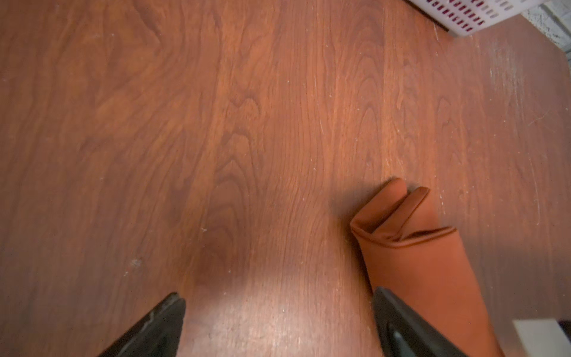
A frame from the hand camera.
**Question:** Say which of the plain rust-orange cloth skirt at [417, 262] and the basket at [469, 15] is closer to the gripper's fingertips.
**Answer:** The fingertips lie closer to one of the plain rust-orange cloth skirt at [417, 262] and the basket at [469, 15]: the plain rust-orange cloth skirt.

